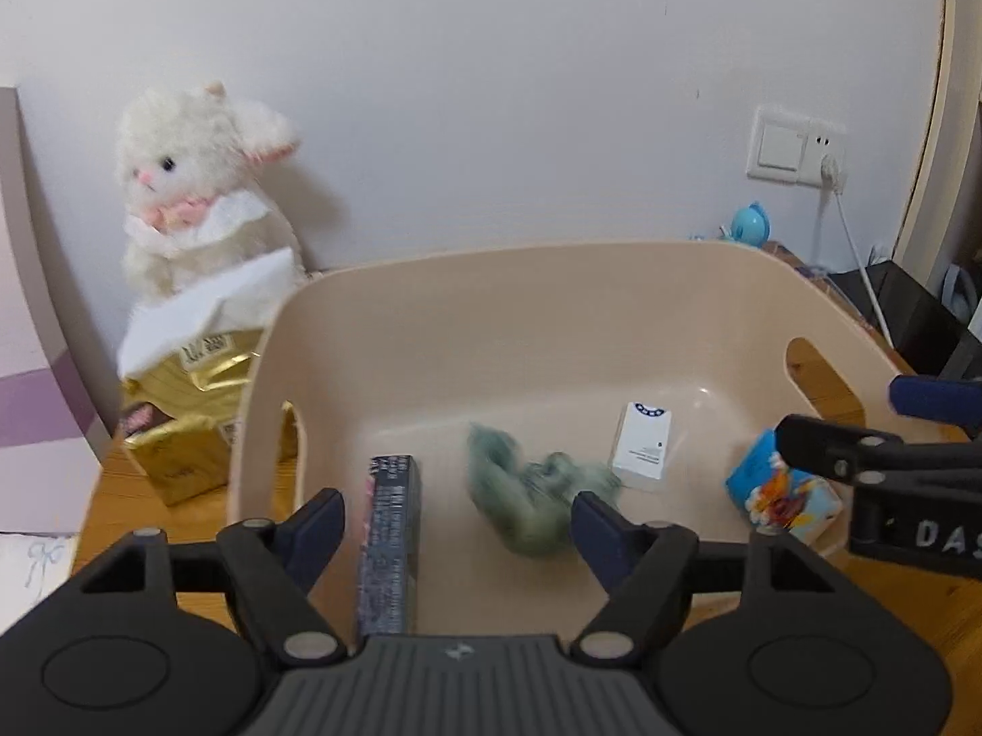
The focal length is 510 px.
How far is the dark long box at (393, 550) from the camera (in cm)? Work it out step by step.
Real span ≈ 2.9 cm
Edge pixels: (361, 548), (418, 552)
Span in pixels = √((418 - 361)² + (552 - 548)²) = 57 px
Distance from the camera = focal length · real span / span in pixels = 510 · 2.9 / 57 = 25.9 cm
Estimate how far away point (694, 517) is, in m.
0.270
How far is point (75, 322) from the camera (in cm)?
47.8
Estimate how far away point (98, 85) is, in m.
0.327
